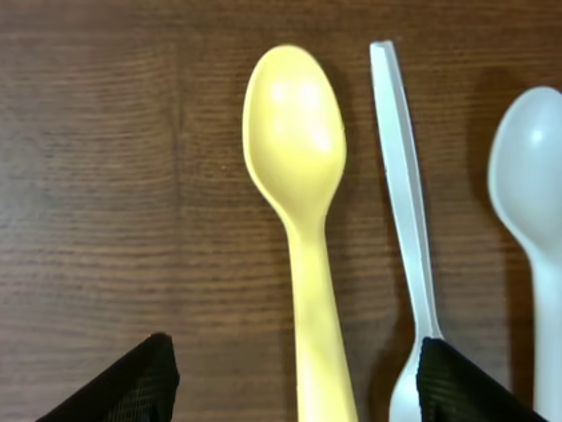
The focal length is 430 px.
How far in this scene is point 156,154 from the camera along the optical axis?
150 mm

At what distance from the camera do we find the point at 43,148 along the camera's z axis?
149 mm

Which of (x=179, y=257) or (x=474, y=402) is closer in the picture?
(x=474, y=402)

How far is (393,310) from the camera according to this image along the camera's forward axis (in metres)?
0.153

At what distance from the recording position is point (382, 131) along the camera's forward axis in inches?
5.87

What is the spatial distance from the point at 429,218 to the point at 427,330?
1.55 inches

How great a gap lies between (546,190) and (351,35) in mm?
84

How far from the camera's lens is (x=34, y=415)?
0.154m

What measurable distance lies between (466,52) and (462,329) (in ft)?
0.323

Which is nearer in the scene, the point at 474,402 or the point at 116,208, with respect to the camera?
the point at 474,402

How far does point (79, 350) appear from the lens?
153 mm

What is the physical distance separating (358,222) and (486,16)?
86 millimetres

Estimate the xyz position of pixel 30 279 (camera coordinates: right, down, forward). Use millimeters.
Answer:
(-86, 23, 151)

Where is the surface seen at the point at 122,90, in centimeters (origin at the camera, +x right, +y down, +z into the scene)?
(-5.4, -4.1, 14.8)

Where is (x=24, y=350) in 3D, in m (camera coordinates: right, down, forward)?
(-0.088, 0.048, 0.153)

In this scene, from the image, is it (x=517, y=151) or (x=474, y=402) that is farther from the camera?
(x=517, y=151)

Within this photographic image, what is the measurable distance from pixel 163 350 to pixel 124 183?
0.078 metres

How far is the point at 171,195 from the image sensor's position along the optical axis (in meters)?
0.150

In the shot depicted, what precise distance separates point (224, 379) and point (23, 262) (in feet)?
0.263

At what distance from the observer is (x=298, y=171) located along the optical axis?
0.138 meters

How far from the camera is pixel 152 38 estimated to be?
0.484 ft
